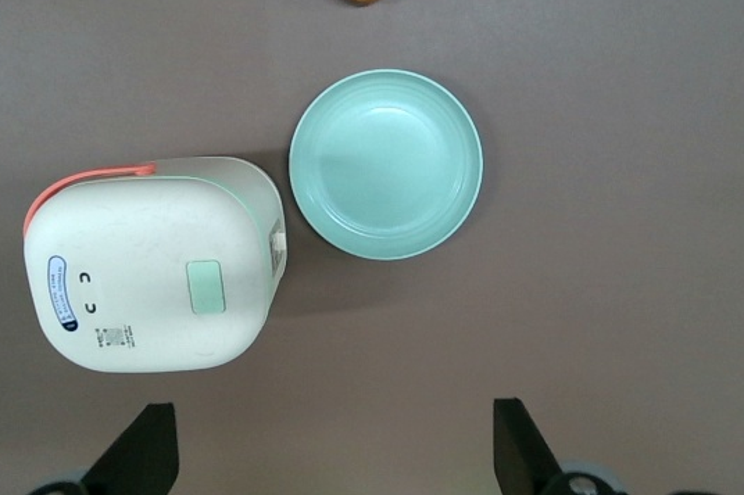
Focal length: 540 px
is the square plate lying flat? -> It's round, not square, and yes, it's flat.
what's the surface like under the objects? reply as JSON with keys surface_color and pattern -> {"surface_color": "grayish brown", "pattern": "plain"}
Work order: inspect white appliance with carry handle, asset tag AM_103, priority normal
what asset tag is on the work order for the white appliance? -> AM_103
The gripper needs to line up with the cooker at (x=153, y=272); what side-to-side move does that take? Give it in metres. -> The left-right offset of the cooker at (x=153, y=272) with respect to the end effector is 0.162 meters left.
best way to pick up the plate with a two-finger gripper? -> Pinch it gently by the rim.
